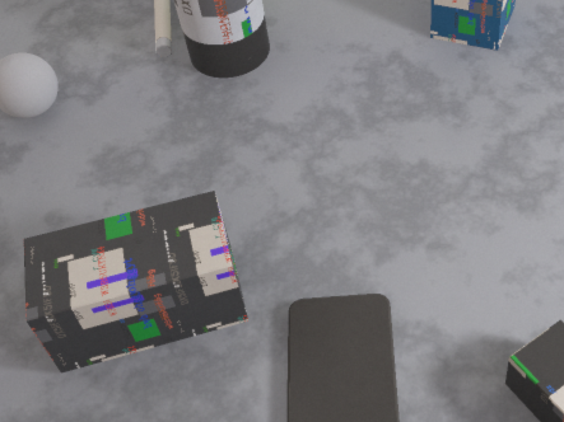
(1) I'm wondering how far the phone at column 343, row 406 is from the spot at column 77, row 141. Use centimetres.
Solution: 34.8 cm.
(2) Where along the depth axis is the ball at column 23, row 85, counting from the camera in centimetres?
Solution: 73.7 cm.
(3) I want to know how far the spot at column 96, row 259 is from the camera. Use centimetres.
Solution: 57.8 cm.
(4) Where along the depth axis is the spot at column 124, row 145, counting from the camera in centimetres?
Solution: 74.2 cm.
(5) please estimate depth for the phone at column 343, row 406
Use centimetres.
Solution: 55.4 cm.
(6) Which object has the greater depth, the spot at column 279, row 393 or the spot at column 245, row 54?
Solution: The spot at column 245, row 54.
